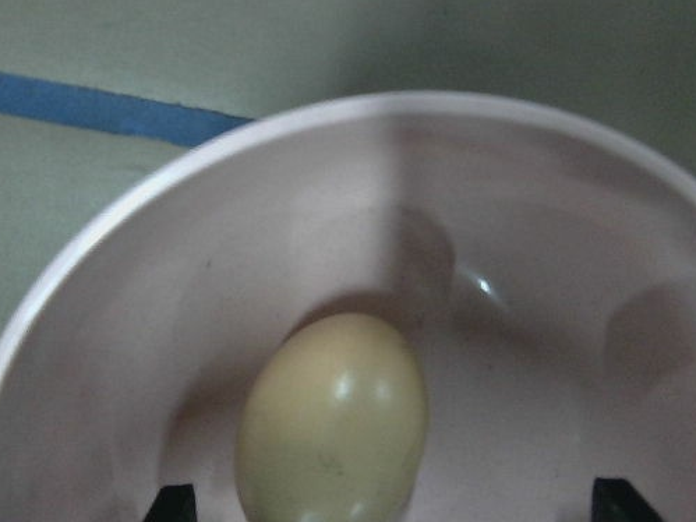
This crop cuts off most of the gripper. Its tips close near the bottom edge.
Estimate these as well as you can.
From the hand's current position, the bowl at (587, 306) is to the right.
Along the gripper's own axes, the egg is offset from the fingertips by 0.5 inches left, 1.1 inches up and 1.0 inches back.
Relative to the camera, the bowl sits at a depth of 5.7 inches.
